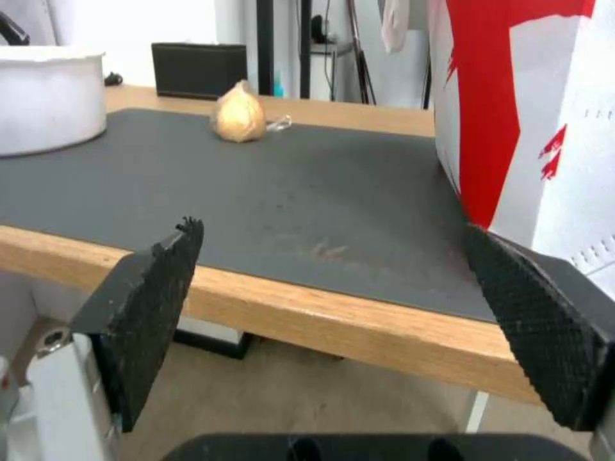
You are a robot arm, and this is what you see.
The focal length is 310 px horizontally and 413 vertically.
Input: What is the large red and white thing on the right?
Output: It looks like a white bag or package with red markings.
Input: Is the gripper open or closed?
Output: The gripper is open, with its two fingers spread apart.
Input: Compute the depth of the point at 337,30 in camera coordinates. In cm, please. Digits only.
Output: 256
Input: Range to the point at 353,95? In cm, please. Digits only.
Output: 283
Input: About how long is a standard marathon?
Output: About 42 kilometres
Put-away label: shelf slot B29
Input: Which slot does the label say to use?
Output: Slot B29
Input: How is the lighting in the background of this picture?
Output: Very bright and washed out
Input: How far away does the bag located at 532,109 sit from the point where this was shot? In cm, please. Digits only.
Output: 19
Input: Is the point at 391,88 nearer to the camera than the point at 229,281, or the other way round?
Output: point at 229,281
